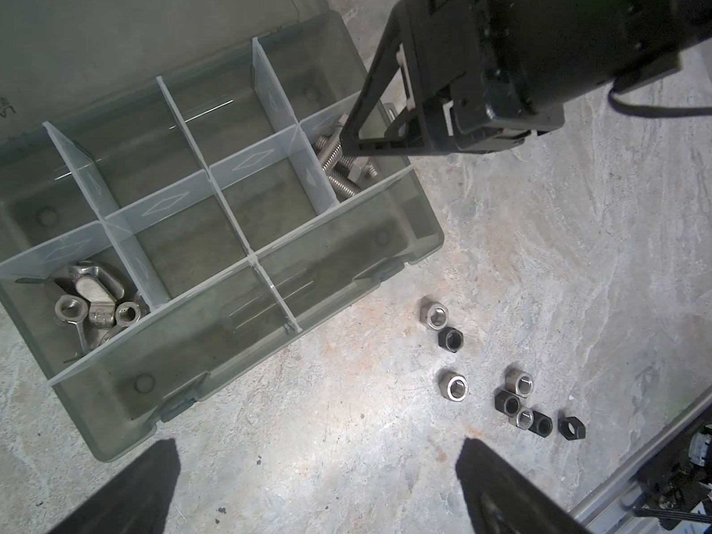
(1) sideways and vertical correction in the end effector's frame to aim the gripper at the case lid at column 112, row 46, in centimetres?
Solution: Left: 16.5 cm, up: 13.8 cm.
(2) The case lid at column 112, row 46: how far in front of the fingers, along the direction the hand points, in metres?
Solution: 0.242 m.
